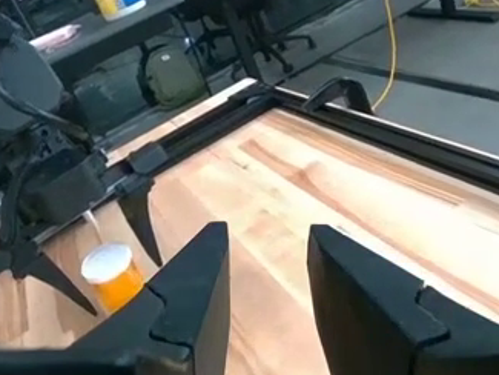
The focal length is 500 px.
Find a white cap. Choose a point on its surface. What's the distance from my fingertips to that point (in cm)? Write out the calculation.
Where the fingertips would meet: at (276, 241), depth ≈ 10.9 cm
White cap: at (105, 265), depth ≈ 42.4 cm
Ahead = object depth - fingertip depth = 42.4 - 10.9 = 31.5 cm
Right of the fingertips ≈ -11.6 cm
Down from the fingertips ≈ 7.4 cm
Straight-line distance = √(ahead² + right² + down²) = √(31.5² + (-11.6)² + 7.4²) = 34.4 cm
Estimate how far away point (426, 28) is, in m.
3.253
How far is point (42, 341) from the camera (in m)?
0.474
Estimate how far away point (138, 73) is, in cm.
374.7
